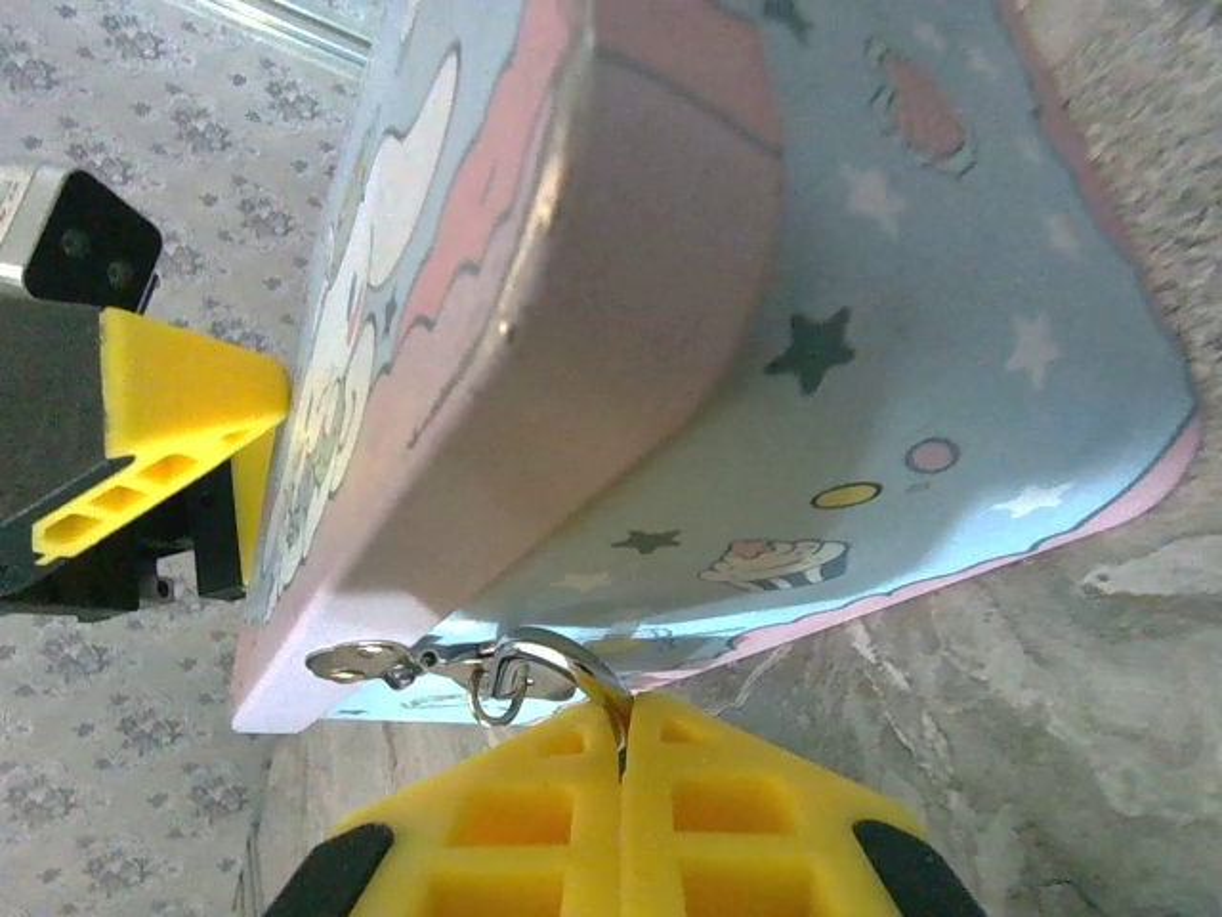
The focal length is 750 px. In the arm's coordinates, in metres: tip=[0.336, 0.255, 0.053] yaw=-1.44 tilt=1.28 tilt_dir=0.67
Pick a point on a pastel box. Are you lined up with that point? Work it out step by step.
Pastel box: pixel (898, 325)
Spot straight below the gripper: (826, 757)
Error right in the image ≈ 0.058 m
Error up in the image ≈ 0.021 m
Image right, in the arm's axes = (cos(yaw), sin(yaw)) = (cos(-1.44), sin(-1.44)) = (0.130, -0.991)
Image up, in the arm's axes = (-sin(yaw), cos(yaw)) = (0.991, 0.130)
Move = error right × image right + error up × image up = 0.058 × (0.130, -0.991) + 0.021 × (0.991, 0.130) = (0.028, -0.055) m
Target = tip + move = (0.336, 0.255) + (0.028, -0.055) = (0.364, 0.200) m
Length of the move = √(0.028² + (-0.055)²) = 0.062 m
Lined up (within 0.02 m)? 0.062 ≥ 0.02, so no
